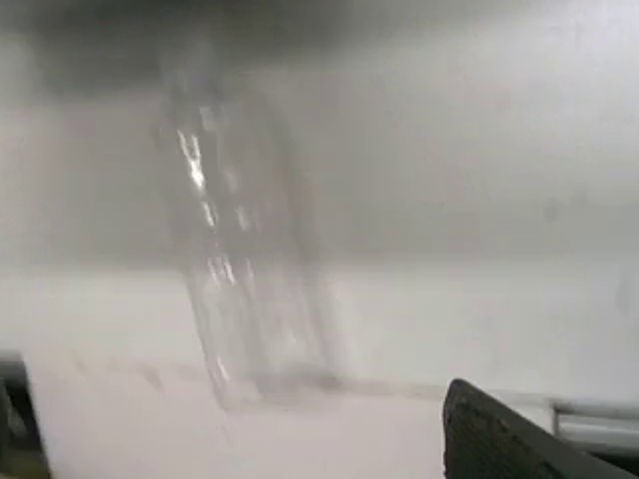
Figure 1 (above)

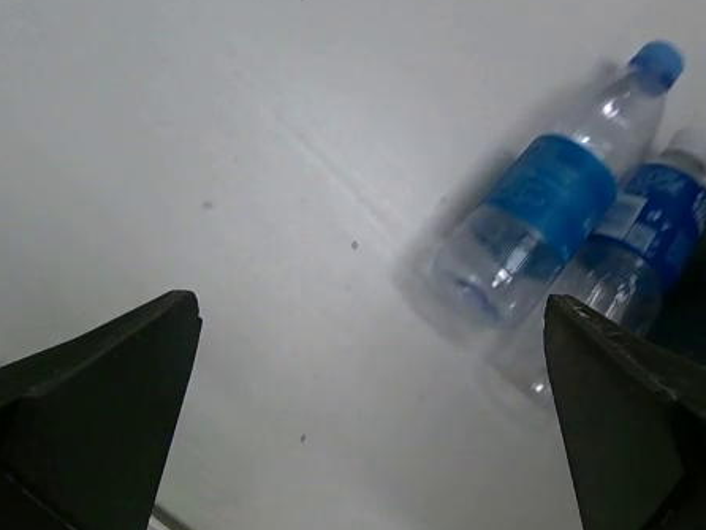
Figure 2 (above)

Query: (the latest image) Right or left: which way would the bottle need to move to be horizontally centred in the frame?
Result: Left
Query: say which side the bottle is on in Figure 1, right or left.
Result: Left
